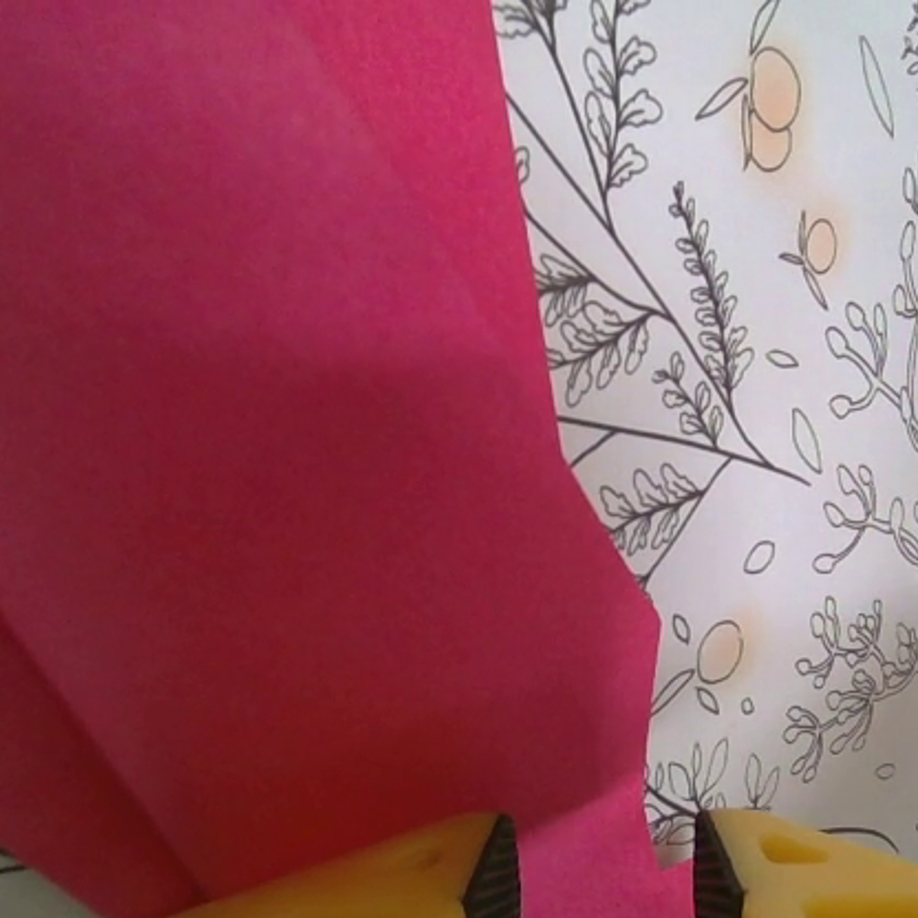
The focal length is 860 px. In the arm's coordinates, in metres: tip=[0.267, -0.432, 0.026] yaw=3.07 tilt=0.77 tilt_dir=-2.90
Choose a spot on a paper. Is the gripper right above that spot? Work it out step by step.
Paper: pixel (204, 442)
Going straight down, the gripper lands at: (565, 821)
Gap right in the picture ≈ -0.034 m
Gap up in the picture ≈ 0.047 m
Picture right, in the arm's axes = (cos(yaw), sin(yaw)) = (cos(3.07), sin(3.07)) = (-0.997, 0.072)
Picture up, in the arm's axes = (-sin(yaw), cos(yaw)) = (-0.072, -0.997)
Move = gap right · picture right + gap up · picture up = -0.034 · (-0.997, 0.072) + 0.047 · (-0.072, -0.997) = (0.031, -0.049) m
New position = tip + move = (0.267, -0.432) + (0.031, -0.049) = (0.298, -0.481) m
Distance to move = √(0.031² + (-0.049)²) = 0.058 m
Lined up (within 0.02 m)? 0.058 ≥ 0.02, so no
